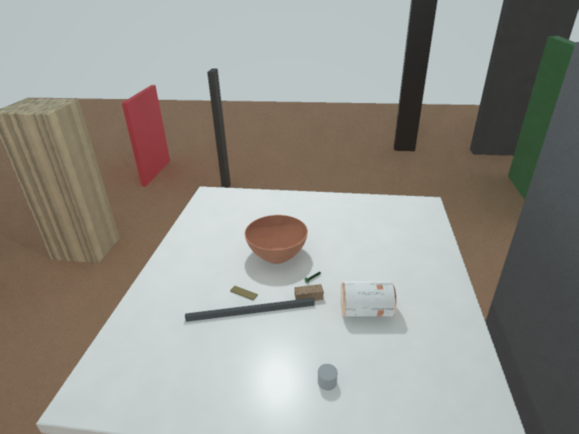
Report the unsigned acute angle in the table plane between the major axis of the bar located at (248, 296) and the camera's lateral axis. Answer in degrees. 29
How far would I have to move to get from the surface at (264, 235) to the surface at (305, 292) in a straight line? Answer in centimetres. 24
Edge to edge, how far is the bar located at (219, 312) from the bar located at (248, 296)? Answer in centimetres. 3
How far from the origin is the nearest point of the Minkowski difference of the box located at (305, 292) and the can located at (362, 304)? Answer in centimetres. 4
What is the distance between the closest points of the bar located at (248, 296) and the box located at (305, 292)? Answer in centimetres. 8
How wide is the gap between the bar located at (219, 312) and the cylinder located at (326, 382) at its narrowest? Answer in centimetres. 18
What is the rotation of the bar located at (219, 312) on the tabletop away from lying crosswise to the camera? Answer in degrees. 9
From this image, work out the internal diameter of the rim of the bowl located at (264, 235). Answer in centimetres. 15
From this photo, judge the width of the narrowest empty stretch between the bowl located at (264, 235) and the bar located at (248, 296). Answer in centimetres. 9
